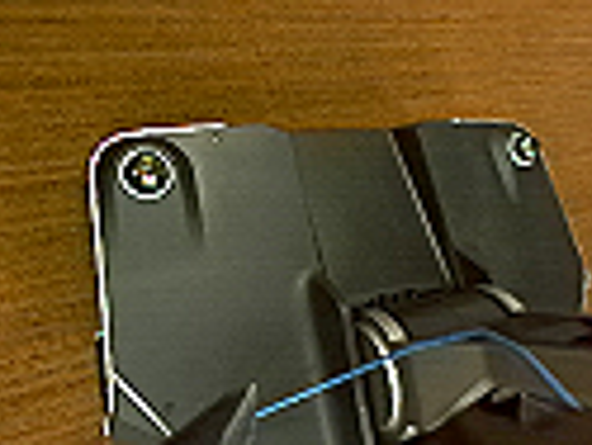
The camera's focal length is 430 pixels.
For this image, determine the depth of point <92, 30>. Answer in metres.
0.738m
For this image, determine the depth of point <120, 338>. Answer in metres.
0.411m
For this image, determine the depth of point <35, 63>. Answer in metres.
0.691m
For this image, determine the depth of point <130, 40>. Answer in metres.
0.723m
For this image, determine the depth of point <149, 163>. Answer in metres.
0.448m
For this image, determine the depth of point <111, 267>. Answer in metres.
0.426m
